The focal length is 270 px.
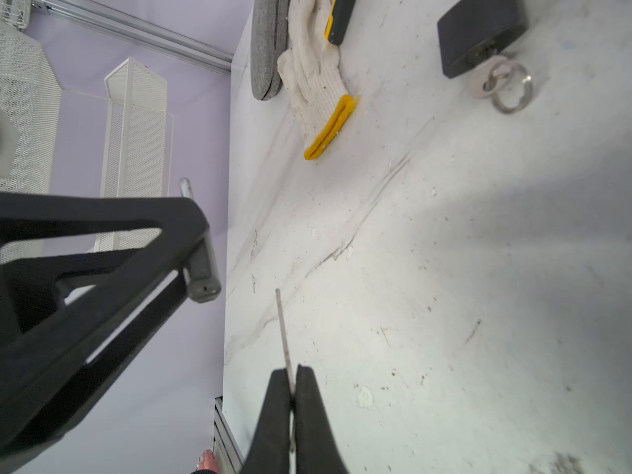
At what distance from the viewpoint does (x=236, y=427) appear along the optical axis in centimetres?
42.8

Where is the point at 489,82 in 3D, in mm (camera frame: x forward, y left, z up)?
(125, -77, 65)

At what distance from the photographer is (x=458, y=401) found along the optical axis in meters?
0.136

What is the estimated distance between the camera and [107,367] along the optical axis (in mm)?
94

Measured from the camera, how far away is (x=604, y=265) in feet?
0.324

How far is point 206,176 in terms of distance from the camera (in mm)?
579

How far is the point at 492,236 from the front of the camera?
0.127 metres

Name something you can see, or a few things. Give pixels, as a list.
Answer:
- thin flat metal key (283, 325)

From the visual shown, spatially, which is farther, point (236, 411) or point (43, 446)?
point (236, 411)

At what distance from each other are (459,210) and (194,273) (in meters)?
0.126

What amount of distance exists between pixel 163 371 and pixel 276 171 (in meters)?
0.451

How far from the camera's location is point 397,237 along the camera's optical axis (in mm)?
171

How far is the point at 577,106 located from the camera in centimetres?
10.5

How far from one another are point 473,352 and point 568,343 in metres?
0.035

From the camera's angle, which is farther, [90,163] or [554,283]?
[90,163]

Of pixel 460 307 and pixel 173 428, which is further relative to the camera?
pixel 173 428

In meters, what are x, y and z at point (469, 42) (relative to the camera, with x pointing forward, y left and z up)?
(0.127, -0.069, 0.084)

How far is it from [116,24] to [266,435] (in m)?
0.735
